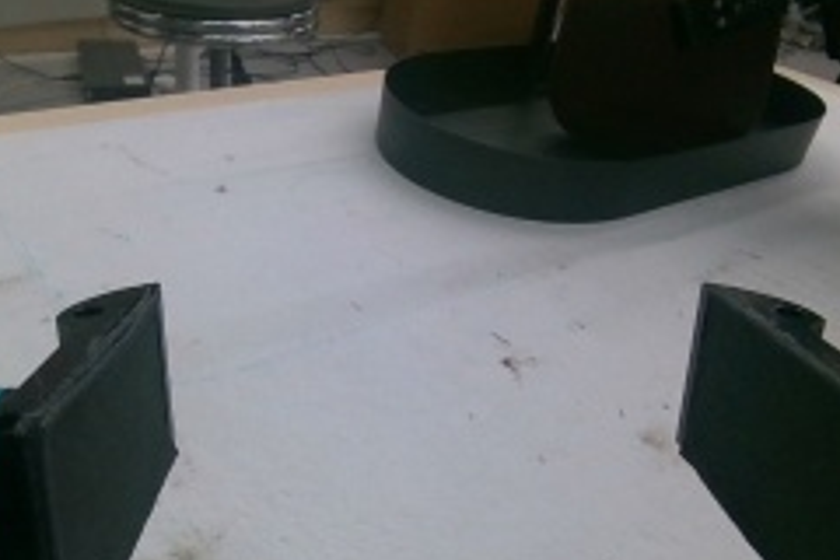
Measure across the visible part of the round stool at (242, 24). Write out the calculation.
Physical size ≈ 27.0 cm
Opposite edges: (124, 24), (313, 24)
Size in the image = 313 - 124 = 189 px
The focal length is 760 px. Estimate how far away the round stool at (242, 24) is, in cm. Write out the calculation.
Depth = focal length * physical size / size in the image = 760 * 27.0 / 189 = 108.6 cm
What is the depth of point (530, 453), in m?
0.221
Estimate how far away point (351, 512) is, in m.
0.196
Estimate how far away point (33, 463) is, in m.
0.069
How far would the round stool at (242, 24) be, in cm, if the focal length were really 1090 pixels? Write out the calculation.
Depth = focal length * physical size / size in the image = 1090 * 27.0 / 189 = 155.7 cm
